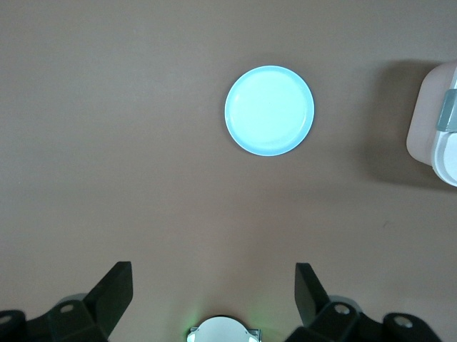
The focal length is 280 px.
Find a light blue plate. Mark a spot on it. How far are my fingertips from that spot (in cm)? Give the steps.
Where the fingertips would meet: at (213, 278), depth ~ 16.4 cm
Light blue plate: at (268, 103), depth ~ 58.5 cm
Ahead = object depth - fingertip depth = 58.5 - 16.4 = 42.1 cm
Right of the fingertips ~ 9.1 cm
Down from the fingertips ~ -21.1 cm
Straight-line distance = sqrt(ahead**2 + right**2 + down**2) = sqrt(42.1**2 + 9.1**2 + (-21.1)**2) = 48.0 cm
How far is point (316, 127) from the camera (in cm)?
59.4
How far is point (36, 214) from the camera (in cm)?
68.6
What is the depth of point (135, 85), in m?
0.598
